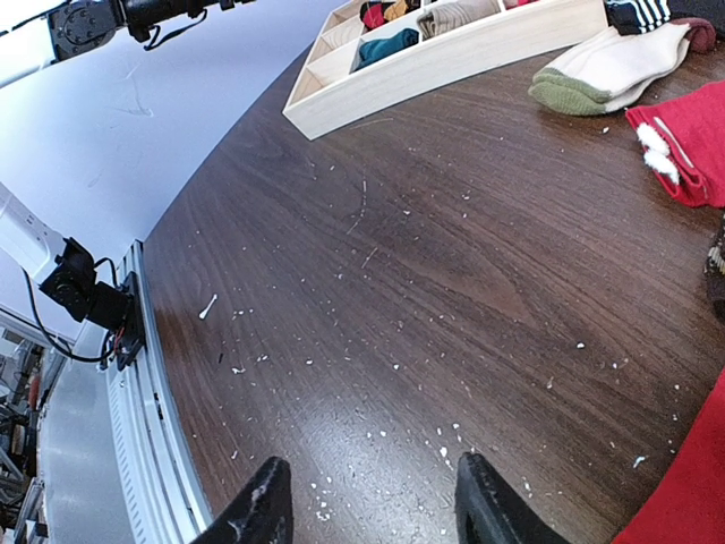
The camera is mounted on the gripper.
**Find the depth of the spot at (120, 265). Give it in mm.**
662 millimeters

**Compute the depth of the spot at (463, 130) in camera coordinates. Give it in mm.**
295 millimeters

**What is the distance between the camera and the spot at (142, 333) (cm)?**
44.8 centimeters

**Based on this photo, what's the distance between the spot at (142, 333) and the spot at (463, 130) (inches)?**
17.9 inches

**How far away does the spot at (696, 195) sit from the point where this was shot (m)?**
0.151 meters

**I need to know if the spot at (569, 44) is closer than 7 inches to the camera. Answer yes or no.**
no

